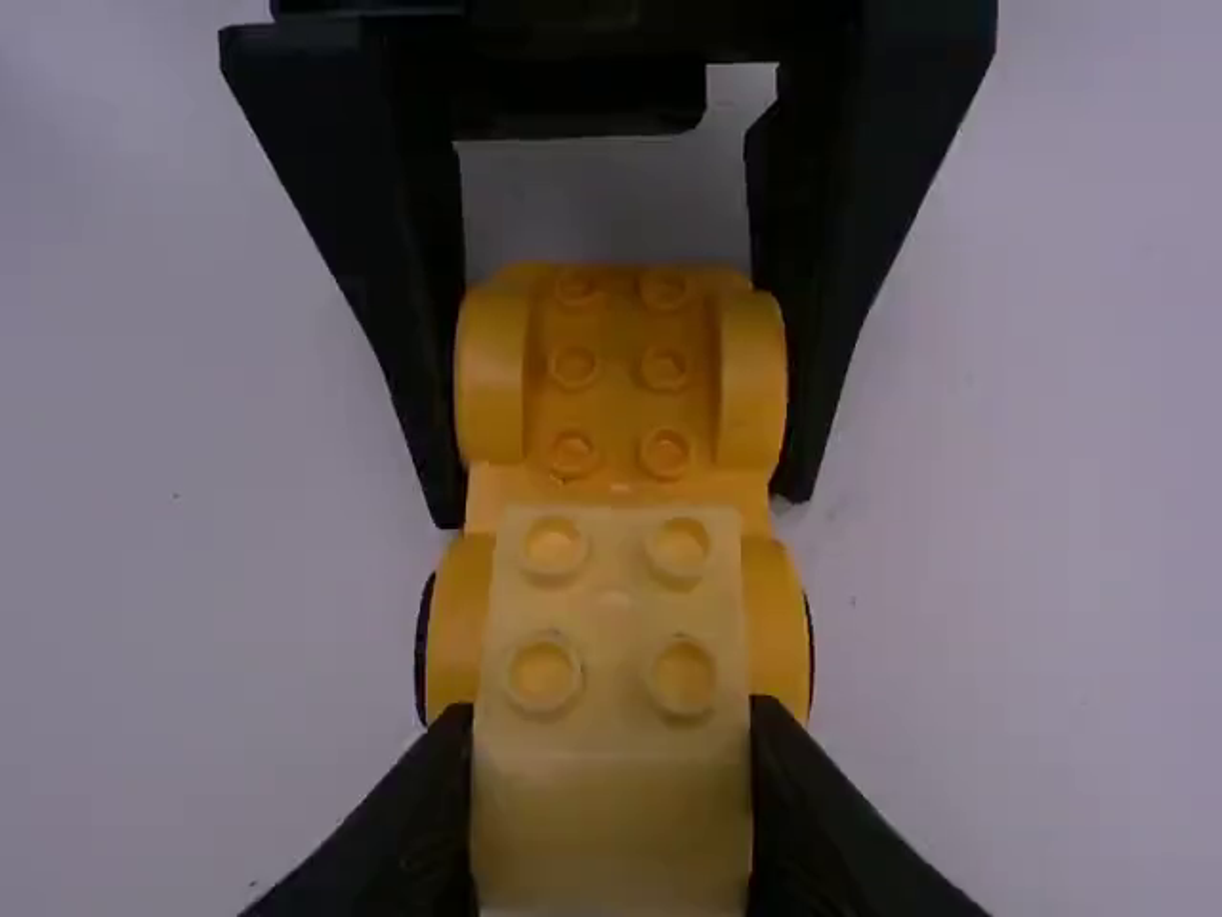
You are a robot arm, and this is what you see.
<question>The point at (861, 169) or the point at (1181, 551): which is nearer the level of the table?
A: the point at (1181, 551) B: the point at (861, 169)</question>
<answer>A: the point at (1181, 551)</answer>
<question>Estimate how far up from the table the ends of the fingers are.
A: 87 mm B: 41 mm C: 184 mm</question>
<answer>B: 41 mm</answer>
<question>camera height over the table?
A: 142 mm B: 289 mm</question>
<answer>A: 142 mm</answer>
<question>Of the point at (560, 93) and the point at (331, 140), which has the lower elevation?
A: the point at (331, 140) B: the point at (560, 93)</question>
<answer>B: the point at (560, 93)</answer>
